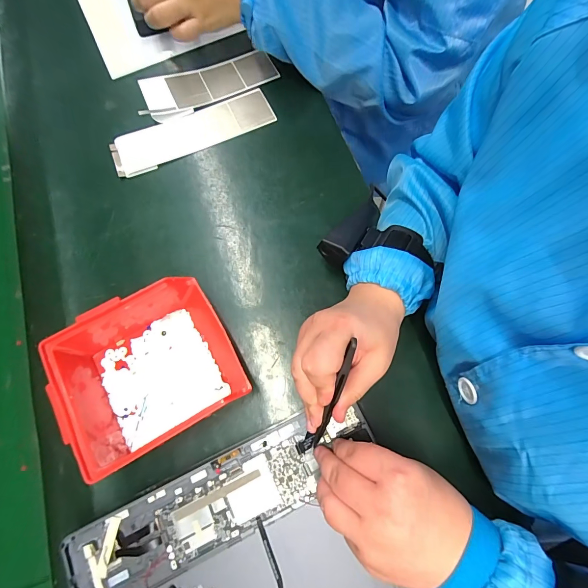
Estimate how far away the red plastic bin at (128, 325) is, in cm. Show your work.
Opposite edges: (55, 417), (224, 327)
True span ≈ 16.9 cm
Span in pixels = √((224 − 55)² + (417 − 327)²) = 191 px
Focal length ≈ 330 px
Distance from the camera = focal length × true span / span in pixels = 330 × 16.9 / 191 = 29.2 cm
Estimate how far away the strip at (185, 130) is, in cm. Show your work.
Opposite edges: (113, 161), (270, 106)
True span ≈ 20.6 cm
Span in pixels = √((270 − 113)² + (161 − 106)²) = 166 px
Distance from the camera = focal length × true span / span in pixels = 330 × 20.6 / 166 = 41.0 cm
